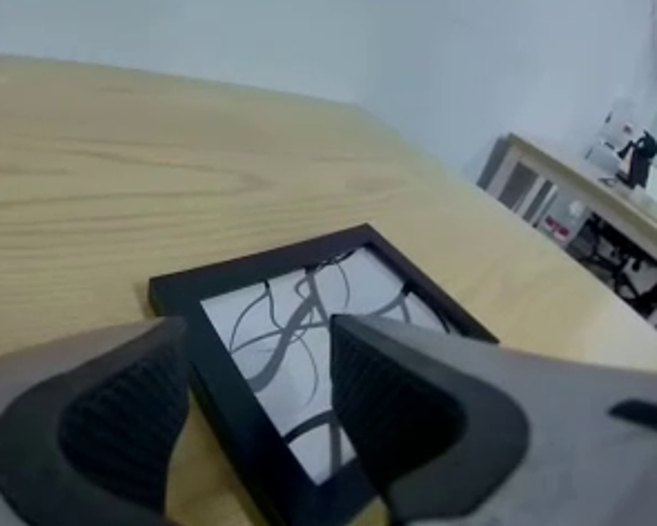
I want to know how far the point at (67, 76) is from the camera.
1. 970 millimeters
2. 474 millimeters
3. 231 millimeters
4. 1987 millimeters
3

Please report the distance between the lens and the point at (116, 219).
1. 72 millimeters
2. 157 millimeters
2

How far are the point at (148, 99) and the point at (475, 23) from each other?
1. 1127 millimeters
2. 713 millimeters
2

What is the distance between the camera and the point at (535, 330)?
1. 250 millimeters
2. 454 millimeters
1

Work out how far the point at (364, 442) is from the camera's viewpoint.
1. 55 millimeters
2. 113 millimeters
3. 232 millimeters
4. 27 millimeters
2

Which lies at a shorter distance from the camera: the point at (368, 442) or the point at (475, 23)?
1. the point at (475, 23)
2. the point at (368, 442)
2

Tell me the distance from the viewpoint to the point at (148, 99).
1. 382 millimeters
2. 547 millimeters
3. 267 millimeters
3

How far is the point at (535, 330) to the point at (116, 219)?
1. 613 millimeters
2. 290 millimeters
2

